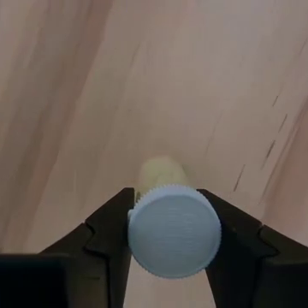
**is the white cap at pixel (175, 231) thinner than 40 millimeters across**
Yes.

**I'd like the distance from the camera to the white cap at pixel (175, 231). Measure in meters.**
0.078 meters.

